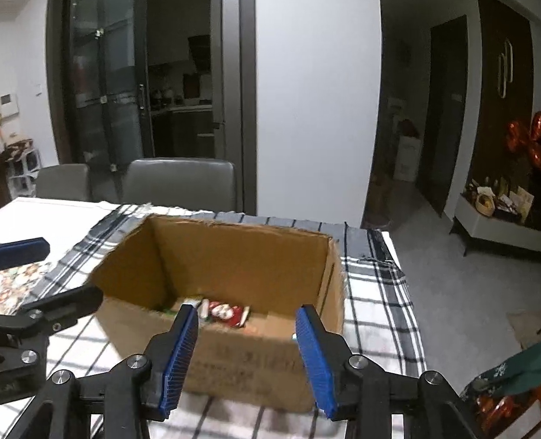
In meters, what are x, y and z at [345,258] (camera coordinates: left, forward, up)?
(-0.147, 0.501, -0.074)

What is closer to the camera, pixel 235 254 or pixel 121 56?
pixel 235 254

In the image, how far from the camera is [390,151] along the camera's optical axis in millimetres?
3190

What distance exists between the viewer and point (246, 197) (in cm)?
148.0

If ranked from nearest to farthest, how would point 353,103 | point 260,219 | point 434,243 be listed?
point 260,219 → point 353,103 → point 434,243

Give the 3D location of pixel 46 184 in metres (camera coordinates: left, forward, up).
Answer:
(0.865, 0.766, 0.161)

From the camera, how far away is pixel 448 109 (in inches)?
85.39

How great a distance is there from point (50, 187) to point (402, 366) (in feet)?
3.831

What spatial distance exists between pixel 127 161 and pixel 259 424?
1.796 metres

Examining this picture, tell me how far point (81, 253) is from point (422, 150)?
3.482 m

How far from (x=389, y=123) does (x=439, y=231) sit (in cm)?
167.3

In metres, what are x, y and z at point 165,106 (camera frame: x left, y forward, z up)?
(1.420, 3.289, 1.613)

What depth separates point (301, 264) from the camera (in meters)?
0.309

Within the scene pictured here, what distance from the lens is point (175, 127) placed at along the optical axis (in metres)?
3.254

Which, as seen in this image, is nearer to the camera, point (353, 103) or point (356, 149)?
point (353, 103)

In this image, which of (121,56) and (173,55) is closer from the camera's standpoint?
(121,56)

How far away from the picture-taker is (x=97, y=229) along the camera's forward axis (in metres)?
0.566

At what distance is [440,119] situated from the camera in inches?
93.33

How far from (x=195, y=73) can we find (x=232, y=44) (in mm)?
2484

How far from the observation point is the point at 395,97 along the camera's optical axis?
292.4cm

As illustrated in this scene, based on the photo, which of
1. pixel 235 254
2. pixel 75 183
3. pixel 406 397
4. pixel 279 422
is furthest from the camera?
pixel 75 183

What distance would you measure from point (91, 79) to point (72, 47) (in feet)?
1.185

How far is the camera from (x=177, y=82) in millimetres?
3335
